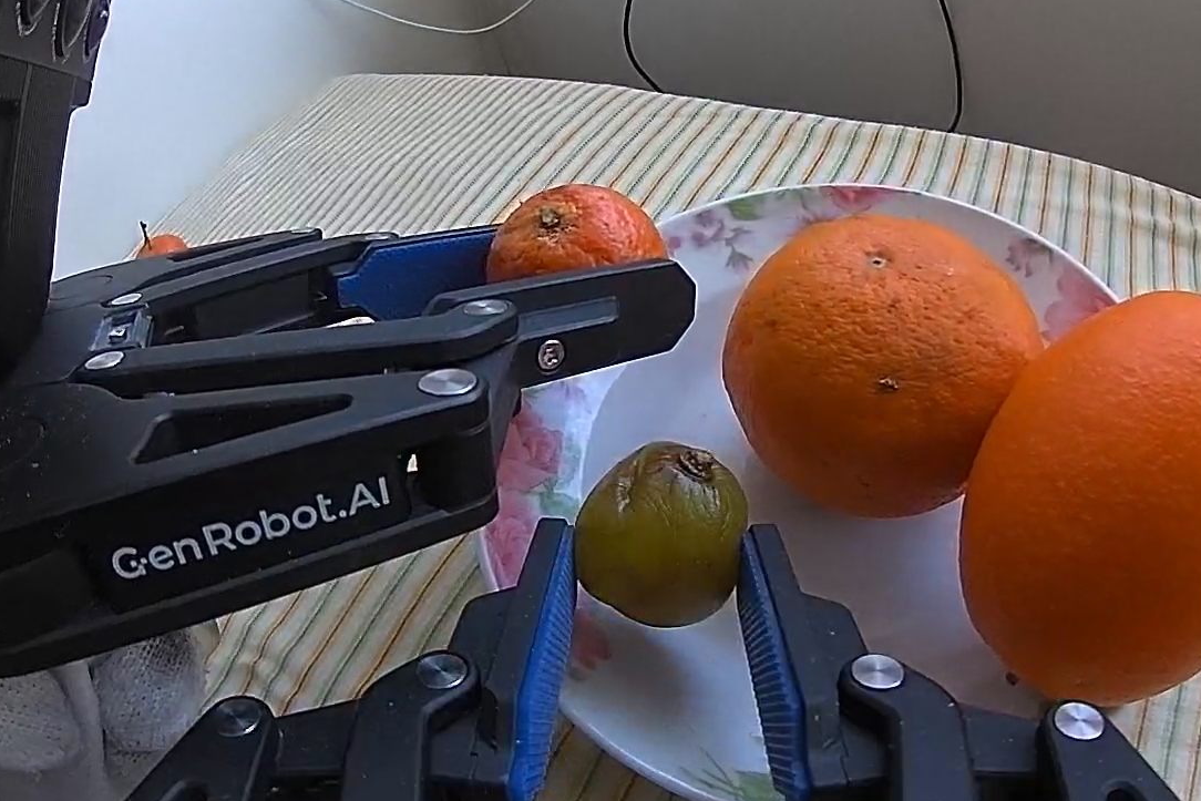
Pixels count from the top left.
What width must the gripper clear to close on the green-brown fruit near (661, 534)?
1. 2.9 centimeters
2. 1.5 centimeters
1
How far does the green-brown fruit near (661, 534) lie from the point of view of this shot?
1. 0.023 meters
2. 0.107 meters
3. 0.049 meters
2
